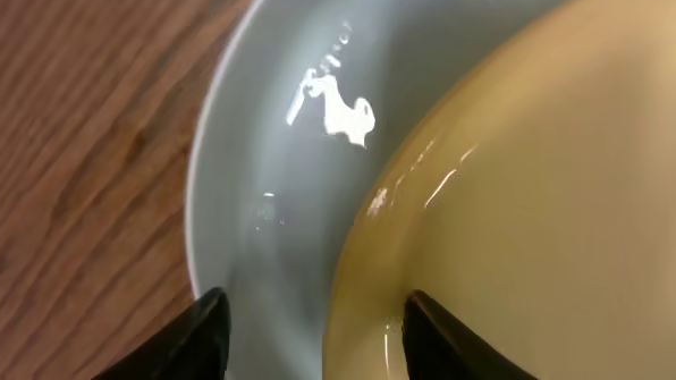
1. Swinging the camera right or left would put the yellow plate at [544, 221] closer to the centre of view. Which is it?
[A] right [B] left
A
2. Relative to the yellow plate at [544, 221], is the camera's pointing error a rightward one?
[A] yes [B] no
B
